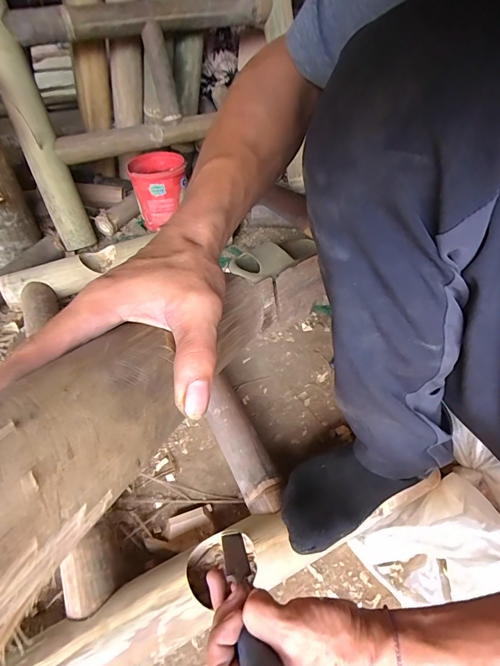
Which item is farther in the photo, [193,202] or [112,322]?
[193,202]

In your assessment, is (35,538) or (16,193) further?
(16,193)

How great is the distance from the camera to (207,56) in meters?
1.022

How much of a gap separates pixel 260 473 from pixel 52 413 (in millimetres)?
366

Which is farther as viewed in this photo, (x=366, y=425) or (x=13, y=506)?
(x=366, y=425)

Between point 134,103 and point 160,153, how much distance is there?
208 mm

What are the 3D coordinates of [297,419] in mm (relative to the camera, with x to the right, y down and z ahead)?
(78, 142, 587)

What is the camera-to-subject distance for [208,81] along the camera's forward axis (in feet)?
3.505

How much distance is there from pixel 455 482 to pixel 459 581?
10.6cm

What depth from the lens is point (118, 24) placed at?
2.460 feet

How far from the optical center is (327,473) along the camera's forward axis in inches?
16.54

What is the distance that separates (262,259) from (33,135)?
1.701 feet

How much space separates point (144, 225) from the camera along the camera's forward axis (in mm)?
929

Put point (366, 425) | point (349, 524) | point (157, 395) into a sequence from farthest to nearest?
point (349, 524) > point (366, 425) > point (157, 395)

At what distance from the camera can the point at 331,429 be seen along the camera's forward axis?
0.569 meters

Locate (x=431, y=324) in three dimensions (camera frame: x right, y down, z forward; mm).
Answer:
(119, -6, 234)

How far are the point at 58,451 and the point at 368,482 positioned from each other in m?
0.356

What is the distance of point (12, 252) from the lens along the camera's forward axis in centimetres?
78.3

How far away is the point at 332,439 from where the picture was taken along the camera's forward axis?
0.558 m

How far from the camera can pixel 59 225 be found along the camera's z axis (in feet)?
2.662

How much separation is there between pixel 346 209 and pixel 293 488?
1.105 feet

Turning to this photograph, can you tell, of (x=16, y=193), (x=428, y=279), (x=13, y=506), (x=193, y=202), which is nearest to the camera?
(x=13, y=506)

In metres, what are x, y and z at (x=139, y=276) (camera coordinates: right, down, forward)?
(-0.061, -0.031, 0.196)
